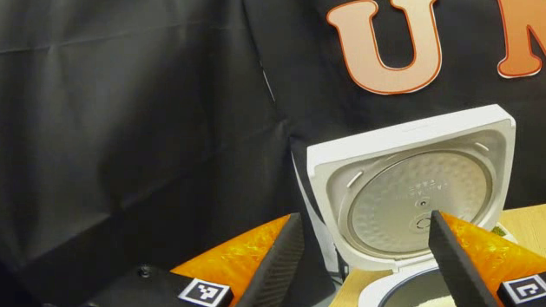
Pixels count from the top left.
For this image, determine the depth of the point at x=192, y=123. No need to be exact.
72 centimeters
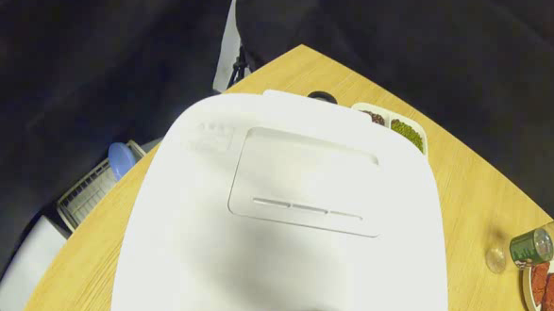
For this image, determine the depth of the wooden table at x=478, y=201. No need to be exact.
47 centimeters
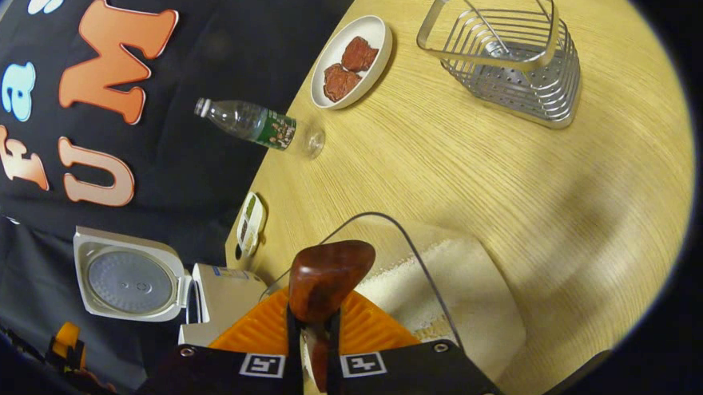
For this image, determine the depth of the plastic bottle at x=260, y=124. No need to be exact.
35 centimeters
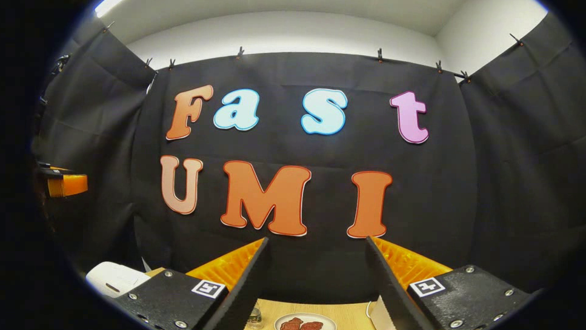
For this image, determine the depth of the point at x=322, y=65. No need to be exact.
84 centimeters
